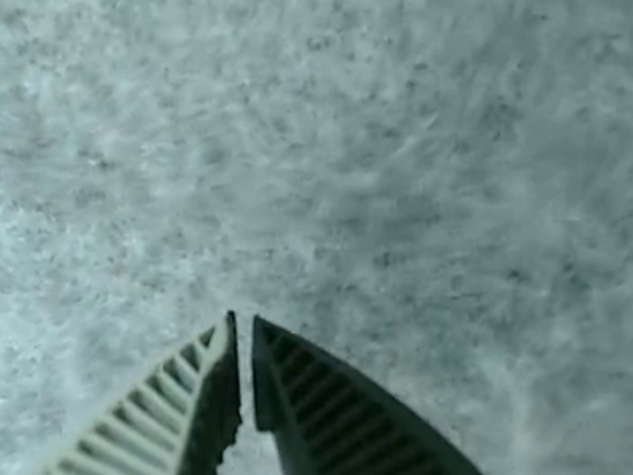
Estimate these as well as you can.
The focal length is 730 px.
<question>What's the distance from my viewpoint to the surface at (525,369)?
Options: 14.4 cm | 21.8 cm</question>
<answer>14.4 cm</answer>
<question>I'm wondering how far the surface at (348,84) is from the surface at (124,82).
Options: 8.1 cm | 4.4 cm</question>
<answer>4.4 cm</answer>
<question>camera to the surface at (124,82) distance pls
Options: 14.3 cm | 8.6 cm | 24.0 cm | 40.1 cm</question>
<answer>14.3 cm</answer>
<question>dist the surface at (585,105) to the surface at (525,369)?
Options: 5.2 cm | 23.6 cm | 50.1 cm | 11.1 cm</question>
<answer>5.2 cm</answer>
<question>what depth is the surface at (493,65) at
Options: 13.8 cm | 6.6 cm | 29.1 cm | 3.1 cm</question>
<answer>13.8 cm</answer>
